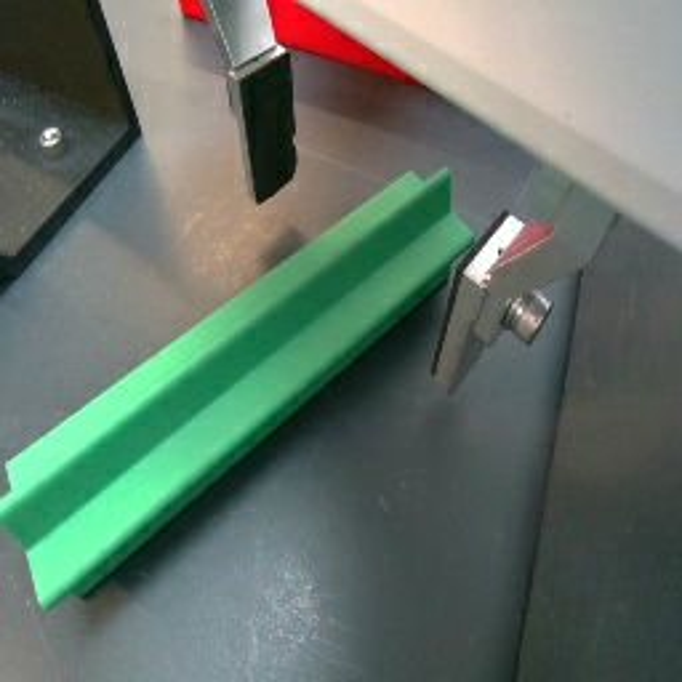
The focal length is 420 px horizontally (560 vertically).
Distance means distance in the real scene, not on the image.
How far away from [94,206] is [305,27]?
0.133m

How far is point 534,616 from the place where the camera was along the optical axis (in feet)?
0.348

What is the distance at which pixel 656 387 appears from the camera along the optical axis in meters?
0.113

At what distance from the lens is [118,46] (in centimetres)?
24.4

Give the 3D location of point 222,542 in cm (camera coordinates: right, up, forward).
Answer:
(-3.3, -4.5, 12.4)

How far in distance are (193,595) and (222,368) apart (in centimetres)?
4.9

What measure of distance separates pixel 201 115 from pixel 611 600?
0.726 ft

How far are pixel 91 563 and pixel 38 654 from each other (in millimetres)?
31

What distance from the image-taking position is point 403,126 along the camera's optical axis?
8.18 inches

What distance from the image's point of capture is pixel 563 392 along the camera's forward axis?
0.136 metres

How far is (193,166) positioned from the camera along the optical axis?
0.197 meters

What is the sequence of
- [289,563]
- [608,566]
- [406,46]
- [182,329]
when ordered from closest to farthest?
1. [406,46]
2. [608,566]
3. [289,563]
4. [182,329]

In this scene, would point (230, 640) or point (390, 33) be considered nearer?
point (390, 33)

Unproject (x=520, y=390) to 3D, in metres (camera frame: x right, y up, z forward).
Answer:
(0.065, -0.013, 0.144)

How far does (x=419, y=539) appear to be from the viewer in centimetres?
12.3

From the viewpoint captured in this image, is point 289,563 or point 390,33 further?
point 289,563

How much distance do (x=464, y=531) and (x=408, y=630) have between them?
0.027 m

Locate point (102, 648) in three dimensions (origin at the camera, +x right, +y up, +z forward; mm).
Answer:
(-63, -63, 112)

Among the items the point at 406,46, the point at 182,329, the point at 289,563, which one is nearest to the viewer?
the point at 406,46

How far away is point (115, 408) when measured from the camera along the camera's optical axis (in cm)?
11.2

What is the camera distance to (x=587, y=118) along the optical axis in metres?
0.060

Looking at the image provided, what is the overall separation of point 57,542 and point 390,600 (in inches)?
3.48

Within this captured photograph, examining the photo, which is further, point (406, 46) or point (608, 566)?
point (608, 566)
